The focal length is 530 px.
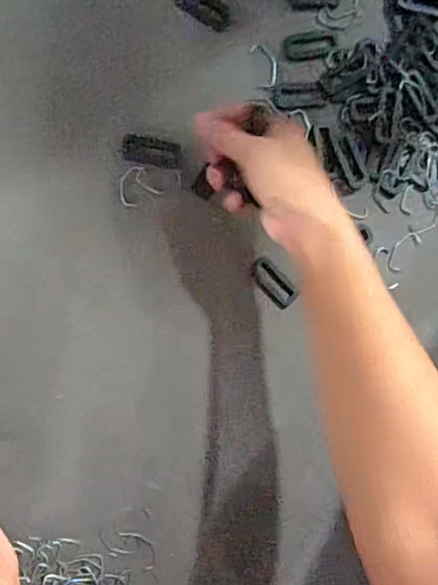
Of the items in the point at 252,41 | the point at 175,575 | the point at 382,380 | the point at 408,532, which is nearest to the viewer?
the point at 408,532

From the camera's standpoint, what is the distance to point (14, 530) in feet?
1.331

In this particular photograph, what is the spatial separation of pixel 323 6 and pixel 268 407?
1.165ft

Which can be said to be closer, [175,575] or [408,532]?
[408,532]

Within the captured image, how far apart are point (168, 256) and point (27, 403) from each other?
17.6 cm

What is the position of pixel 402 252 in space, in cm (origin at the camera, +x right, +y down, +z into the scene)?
(16.4, -3.3, 50.6)

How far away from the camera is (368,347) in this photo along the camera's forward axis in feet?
1.069

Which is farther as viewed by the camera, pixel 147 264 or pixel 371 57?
pixel 371 57

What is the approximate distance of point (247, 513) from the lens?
45.4cm

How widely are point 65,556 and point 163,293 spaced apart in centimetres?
24.0

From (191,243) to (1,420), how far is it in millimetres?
224

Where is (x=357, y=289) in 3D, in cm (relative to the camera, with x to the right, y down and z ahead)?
(8.5, 0.0, 34.0)

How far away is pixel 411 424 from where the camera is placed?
300mm

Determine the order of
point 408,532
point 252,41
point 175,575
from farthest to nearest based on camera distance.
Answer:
point 252,41
point 175,575
point 408,532

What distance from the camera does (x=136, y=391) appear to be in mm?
452

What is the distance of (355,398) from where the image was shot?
1.052 feet

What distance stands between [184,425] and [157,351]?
6.9cm

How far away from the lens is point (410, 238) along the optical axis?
509 mm

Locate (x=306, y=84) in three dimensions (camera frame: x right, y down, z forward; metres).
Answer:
(0.074, -0.178, 0.501)

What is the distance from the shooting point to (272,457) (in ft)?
1.526

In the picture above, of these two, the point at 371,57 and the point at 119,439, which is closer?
the point at 119,439

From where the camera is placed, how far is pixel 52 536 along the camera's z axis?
0.413 m

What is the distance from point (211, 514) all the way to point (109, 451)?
0.104 m
